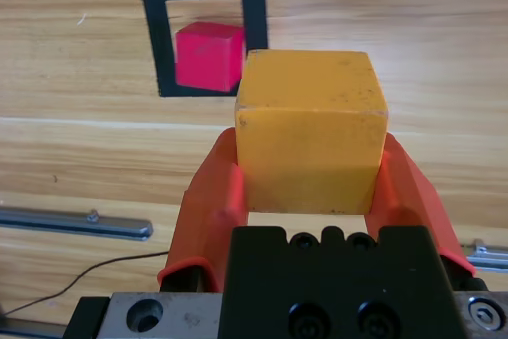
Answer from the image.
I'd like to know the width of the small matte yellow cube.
About 0.043 metres
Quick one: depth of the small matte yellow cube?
About 0.109 metres
